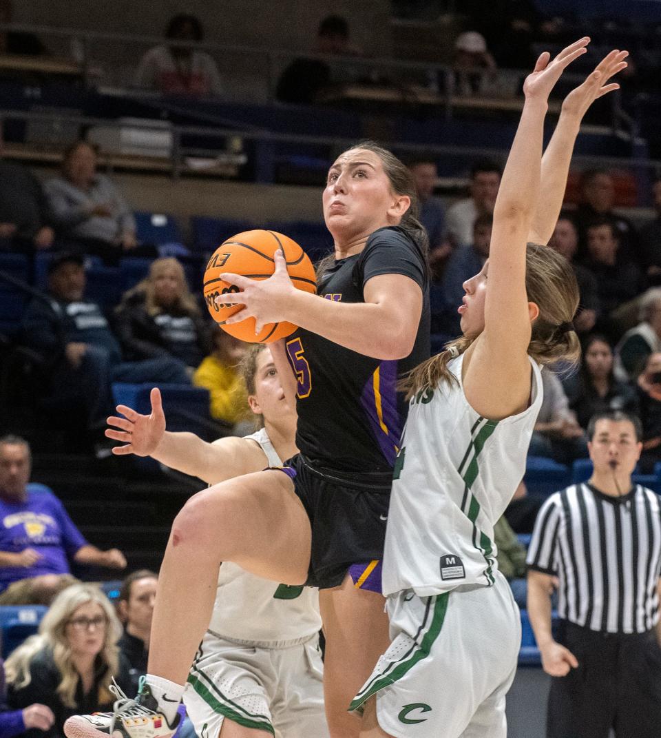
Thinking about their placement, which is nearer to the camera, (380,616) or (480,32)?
(380,616)

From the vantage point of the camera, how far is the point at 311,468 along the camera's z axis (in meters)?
6.83

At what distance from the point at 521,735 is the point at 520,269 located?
23.1 feet

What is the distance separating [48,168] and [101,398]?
17.3 ft

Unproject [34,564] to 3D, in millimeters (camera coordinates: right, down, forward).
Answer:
(-1610, 1061, 13430)

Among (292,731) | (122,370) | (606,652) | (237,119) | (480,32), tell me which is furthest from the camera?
(480,32)

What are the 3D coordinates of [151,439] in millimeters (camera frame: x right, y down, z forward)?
(-526, 208, 7234)

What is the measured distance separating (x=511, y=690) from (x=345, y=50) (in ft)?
43.8

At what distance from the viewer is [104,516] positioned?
16.0 m

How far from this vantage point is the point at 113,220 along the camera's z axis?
19281mm

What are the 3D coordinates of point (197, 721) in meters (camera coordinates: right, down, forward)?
(-0.42, 1.11, 7.75)

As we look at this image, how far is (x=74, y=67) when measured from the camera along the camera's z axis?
22875mm

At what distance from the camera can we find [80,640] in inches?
450

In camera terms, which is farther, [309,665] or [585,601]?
[585,601]

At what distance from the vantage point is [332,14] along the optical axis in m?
27.9

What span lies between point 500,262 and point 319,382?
3.76 feet

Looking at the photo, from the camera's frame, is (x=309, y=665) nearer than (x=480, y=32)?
Yes

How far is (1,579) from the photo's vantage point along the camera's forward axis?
13.4m

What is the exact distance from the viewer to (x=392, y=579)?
20.4ft

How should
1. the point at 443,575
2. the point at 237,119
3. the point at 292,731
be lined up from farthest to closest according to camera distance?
the point at 237,119 > the point at 292,731 > the point at 443,575

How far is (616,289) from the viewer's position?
20.2m

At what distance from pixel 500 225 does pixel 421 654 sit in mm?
1071

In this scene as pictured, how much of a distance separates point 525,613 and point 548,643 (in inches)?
120
